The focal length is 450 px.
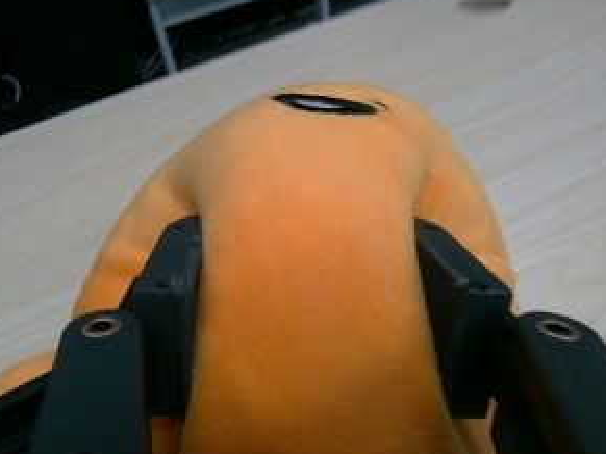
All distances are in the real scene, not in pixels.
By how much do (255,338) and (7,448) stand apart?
0.132 ft

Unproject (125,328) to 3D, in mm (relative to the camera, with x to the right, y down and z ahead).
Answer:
(-26, 15, 65)

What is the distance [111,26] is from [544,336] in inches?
66.16

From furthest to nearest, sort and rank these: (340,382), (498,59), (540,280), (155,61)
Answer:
(155,61)
(498,59)
(540,280)
(340,382)

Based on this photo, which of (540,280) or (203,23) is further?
(203,23)

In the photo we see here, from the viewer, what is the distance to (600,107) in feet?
1.008

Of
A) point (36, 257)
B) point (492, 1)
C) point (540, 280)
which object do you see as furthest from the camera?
point (492, 1)

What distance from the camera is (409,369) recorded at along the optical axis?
3.22 inches

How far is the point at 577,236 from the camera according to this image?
0.759 feet

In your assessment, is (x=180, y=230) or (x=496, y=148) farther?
(x=496, y=148)

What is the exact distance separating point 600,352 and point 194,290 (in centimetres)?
6.2

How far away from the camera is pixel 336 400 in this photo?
0.079 meters

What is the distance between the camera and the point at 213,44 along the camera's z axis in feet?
7.064

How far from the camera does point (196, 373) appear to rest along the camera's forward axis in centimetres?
8.0

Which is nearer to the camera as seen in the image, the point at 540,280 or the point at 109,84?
the point at 540,280

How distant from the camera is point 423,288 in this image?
0.295 ft

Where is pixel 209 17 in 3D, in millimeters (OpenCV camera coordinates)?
(-444, -988, 2077)

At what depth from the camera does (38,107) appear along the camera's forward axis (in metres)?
1.609

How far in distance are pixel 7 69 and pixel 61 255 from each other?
173.2 cm

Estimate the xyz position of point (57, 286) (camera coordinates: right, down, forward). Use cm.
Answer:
(-13.9, 3.4, 24.3)

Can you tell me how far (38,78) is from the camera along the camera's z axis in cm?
157.9

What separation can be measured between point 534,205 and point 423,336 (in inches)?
7.70

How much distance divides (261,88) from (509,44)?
0.679 ft
